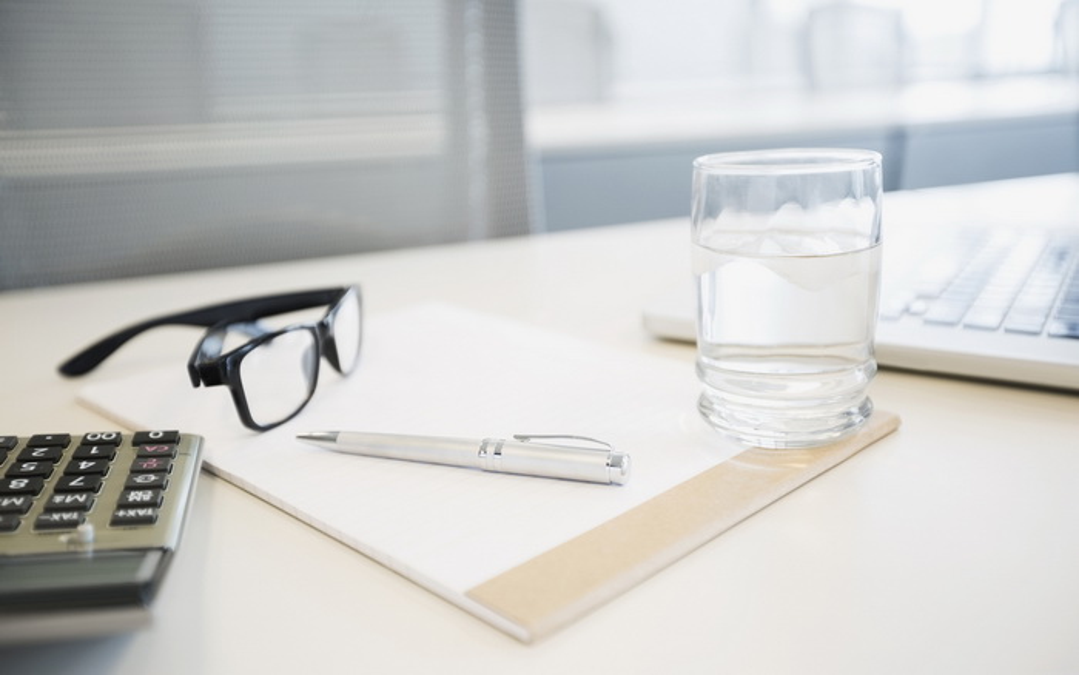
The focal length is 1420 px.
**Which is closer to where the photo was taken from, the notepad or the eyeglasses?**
the notepad

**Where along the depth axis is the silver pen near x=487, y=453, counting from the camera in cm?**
roughly 54 centimeters

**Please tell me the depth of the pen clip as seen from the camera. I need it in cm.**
roughly 56 centimeters

